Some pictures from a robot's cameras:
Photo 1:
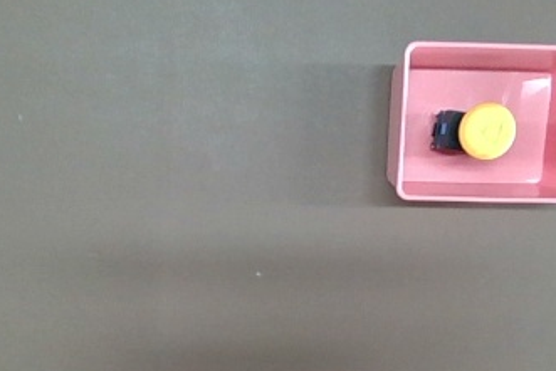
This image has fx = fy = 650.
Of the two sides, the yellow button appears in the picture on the right.
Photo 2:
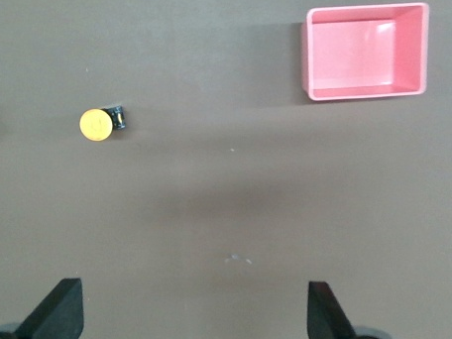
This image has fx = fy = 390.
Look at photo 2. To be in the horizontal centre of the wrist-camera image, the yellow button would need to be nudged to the right.
